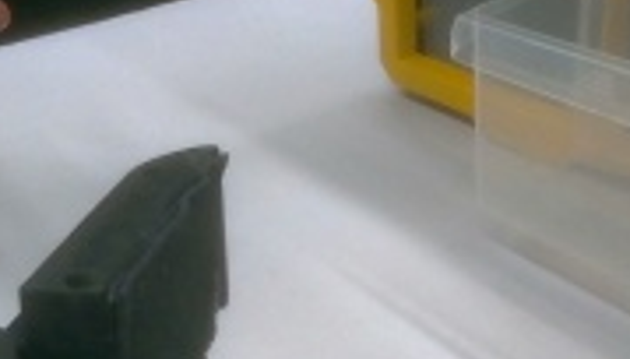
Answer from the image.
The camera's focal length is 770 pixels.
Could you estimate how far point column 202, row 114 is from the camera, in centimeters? 43.1 cm.
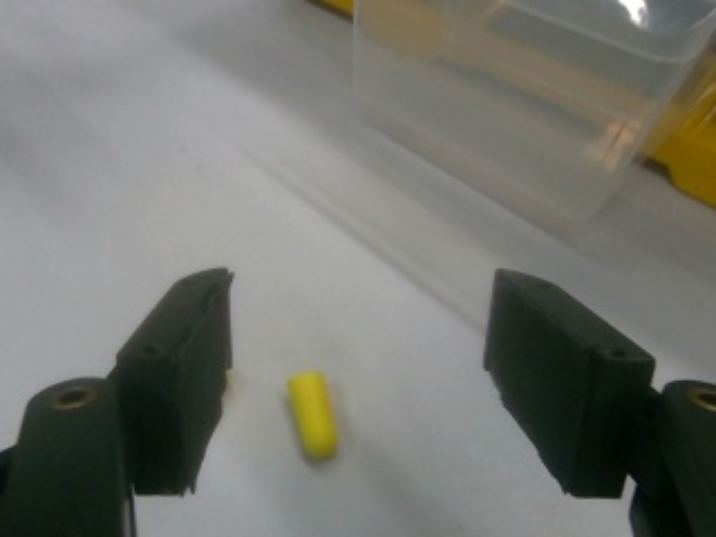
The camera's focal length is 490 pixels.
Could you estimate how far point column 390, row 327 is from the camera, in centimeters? 17.8 cm.
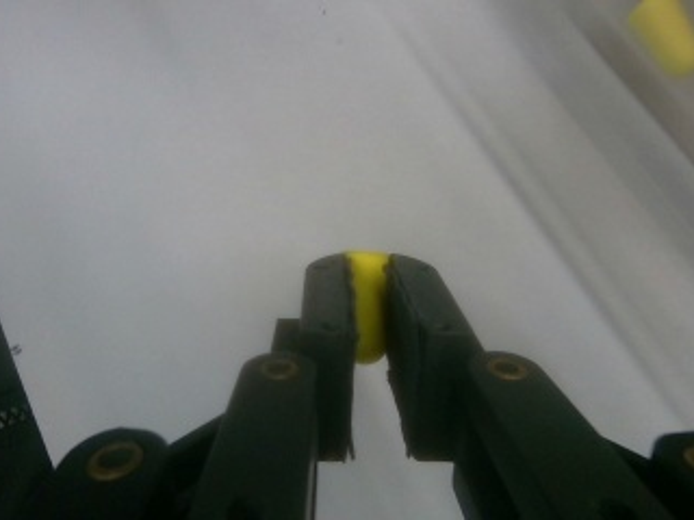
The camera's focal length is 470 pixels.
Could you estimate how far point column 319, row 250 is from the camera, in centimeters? 15.3 cm.
